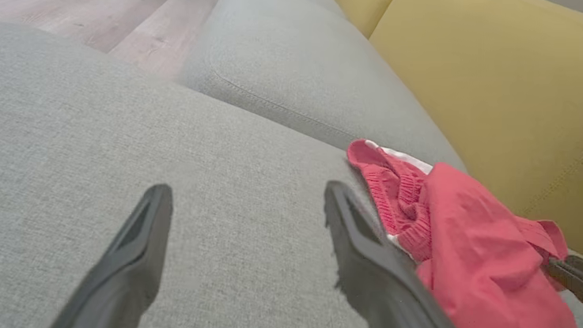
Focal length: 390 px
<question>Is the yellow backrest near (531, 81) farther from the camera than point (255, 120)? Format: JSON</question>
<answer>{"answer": true}</answer>
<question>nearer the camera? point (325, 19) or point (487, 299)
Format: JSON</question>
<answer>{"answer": "point (487, 299)"}</answer>
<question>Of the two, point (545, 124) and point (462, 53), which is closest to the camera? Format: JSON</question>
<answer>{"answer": "point (545, 124)"}</answer>
